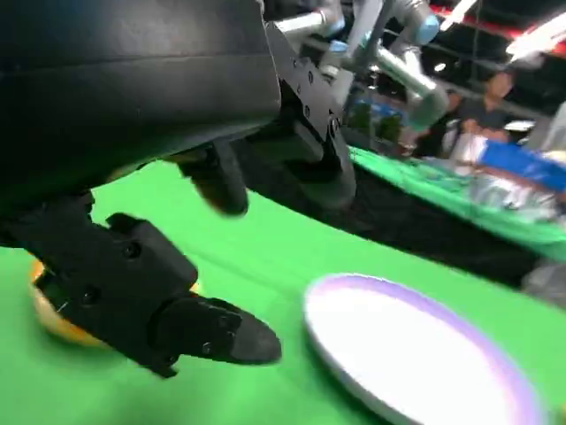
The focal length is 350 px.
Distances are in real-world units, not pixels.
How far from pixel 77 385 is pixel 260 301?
6.29 inches

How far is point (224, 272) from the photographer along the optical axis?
0.344 m

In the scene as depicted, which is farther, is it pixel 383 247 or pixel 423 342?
pixel 383 247

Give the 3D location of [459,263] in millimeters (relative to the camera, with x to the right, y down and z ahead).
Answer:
(464, 135, 938)

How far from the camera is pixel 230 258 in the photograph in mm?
375

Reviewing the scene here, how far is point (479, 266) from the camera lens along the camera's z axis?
923mm

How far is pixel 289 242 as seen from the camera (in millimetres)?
474

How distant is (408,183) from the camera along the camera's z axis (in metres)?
0.948

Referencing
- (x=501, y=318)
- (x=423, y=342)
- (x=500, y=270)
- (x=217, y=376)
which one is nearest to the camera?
(x=217, y=376)

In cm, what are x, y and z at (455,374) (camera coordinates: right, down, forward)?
(14.2, 13.7, 29.2)

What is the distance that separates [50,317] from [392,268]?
420 millimetres

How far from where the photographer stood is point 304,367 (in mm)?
252

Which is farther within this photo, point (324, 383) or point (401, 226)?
point (401, 226)

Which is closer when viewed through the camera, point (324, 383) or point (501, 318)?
point (324, 383)

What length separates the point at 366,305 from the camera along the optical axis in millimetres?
353

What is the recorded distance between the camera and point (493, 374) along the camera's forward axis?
11.94 inches

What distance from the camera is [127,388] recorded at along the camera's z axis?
191 millimetres

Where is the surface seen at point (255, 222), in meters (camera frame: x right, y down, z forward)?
(-0.047, 0.013, 0.504)

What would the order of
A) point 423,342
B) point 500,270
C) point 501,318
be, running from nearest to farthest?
point 423,342 < point 501,318 < point 500,270

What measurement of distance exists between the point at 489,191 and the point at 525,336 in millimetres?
579

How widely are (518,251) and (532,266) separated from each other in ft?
0.170

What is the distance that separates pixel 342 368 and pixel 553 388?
0.253 meters

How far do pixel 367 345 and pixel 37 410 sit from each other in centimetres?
22.6
